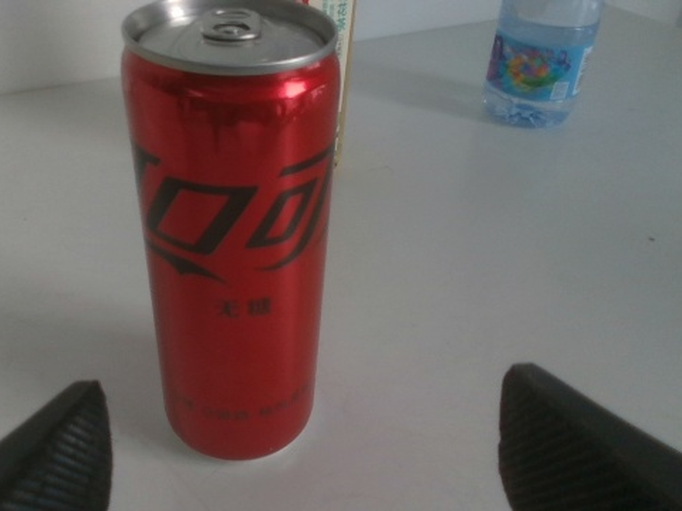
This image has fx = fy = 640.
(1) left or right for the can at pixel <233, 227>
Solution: left
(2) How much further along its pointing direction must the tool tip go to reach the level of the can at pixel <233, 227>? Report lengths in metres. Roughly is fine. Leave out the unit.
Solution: 0.05
